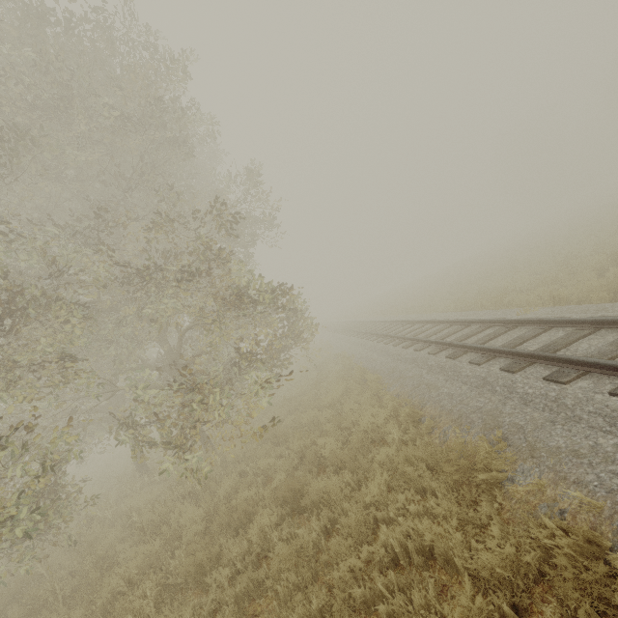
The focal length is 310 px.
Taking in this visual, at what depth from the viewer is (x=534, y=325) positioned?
7625 millimetres

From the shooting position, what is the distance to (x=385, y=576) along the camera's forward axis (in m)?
3.93

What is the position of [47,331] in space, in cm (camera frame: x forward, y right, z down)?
(570, -482, 42)

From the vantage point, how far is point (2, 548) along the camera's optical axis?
571cm

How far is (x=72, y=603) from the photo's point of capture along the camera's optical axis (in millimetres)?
6141

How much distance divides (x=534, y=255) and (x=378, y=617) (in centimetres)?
2227

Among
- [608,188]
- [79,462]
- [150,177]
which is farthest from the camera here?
[608,188]

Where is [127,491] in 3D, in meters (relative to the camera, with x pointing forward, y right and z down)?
(10.30, -6.04, 6.10)

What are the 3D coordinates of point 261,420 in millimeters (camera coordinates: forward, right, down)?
(12711, -1966, 4588)

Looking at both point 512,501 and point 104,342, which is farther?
point 104,342

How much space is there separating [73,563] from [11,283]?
22.7ft

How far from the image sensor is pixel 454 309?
15539 mm

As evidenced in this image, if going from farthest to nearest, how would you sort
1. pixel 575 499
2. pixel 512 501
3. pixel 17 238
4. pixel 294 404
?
1. pixel 294 404
2. pixel 17 238
3. pixel 512 501
4. pixel 575 499

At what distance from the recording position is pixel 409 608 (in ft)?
9.75

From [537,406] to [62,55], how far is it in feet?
38.2

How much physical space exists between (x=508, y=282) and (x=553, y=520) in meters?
14.3

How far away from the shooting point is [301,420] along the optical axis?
9172 millimetres

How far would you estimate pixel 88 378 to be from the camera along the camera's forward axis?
6.00 metres

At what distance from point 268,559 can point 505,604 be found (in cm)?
375

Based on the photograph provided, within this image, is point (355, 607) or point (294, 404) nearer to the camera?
point (355, 607)

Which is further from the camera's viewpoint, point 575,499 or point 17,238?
point 17,238
